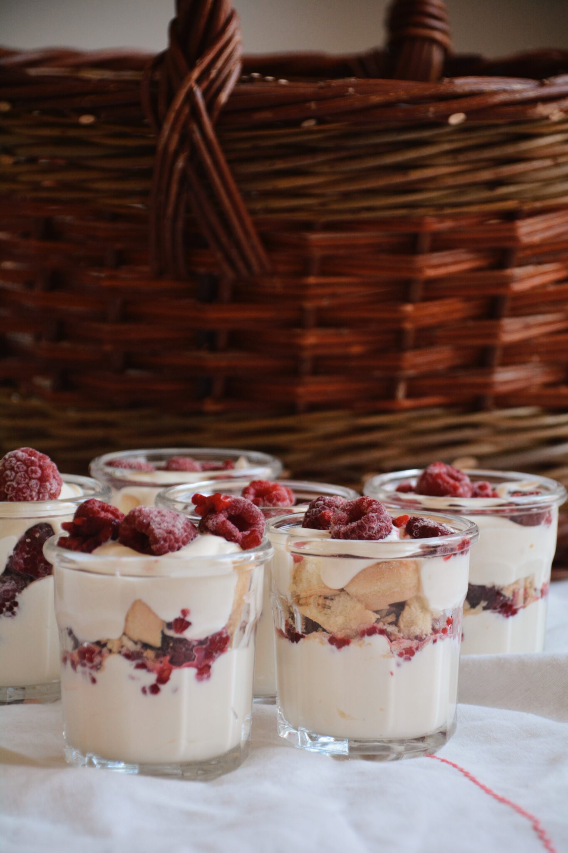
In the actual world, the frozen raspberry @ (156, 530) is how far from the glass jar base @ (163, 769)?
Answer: approximately 8.5 centimetres
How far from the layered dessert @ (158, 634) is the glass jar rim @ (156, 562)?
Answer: approximately 2.6 centimetres
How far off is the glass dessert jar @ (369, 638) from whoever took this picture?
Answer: approximately 48.5 centimetres
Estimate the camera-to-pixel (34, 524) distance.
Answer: approximately 53.2 centimetres
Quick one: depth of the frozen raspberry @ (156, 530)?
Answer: approximately 46.8 centimetres
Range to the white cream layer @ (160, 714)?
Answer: approximately 46.9 centimetres
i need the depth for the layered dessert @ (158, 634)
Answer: approximately 46.6 centimetres
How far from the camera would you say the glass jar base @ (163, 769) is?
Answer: approximately 47.1 centimetres
